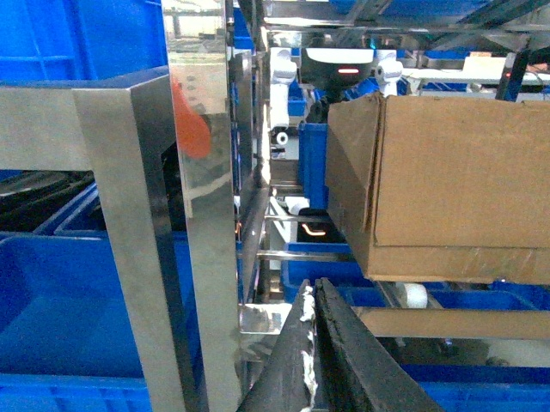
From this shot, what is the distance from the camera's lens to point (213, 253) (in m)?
0.27

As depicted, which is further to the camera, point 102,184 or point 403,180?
point 403,180

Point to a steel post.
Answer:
[203,215]

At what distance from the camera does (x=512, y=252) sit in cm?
37.7

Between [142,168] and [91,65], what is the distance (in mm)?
136

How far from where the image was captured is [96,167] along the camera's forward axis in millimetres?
237

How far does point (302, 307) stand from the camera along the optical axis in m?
0.08

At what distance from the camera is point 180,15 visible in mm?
202

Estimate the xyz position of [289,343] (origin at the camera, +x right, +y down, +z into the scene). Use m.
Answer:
(0.001, 0.027, 0.071)

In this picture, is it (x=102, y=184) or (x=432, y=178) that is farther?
(x=432, y=178)

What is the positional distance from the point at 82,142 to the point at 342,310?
22.2 centimetres

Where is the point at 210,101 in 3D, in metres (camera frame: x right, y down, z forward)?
(-0.046, -0.073, 0.222)

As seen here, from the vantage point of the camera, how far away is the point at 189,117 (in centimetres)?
22.4

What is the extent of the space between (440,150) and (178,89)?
0.25m

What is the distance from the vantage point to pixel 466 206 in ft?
1.17

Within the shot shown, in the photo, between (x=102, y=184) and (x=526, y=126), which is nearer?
(x=102, y=184)

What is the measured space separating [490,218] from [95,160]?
0.37 metres

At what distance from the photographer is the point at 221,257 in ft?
0.90
